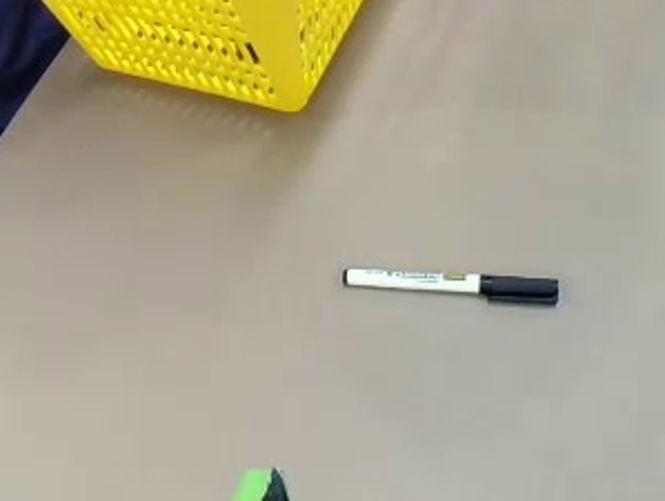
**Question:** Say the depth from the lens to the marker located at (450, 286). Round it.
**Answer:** about 51 centimeters

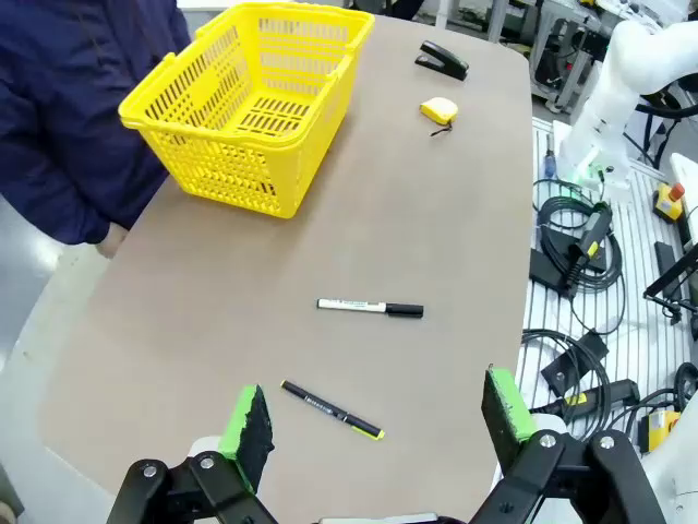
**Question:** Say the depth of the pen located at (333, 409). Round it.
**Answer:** about 44 centimeters

